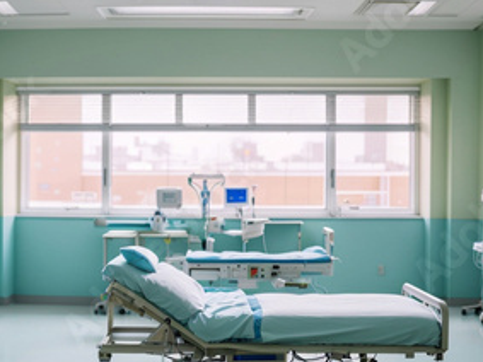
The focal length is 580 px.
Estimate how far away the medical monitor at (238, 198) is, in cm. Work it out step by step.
Endpoints: (224, 197), (249, 197)
Physical span ≈ 26.7 cm
Span in the image = 249 − 224 = 25 px
Depth = focal length × physical span / span in the image = 580 × 26.7 / 25 = 619.4 cm
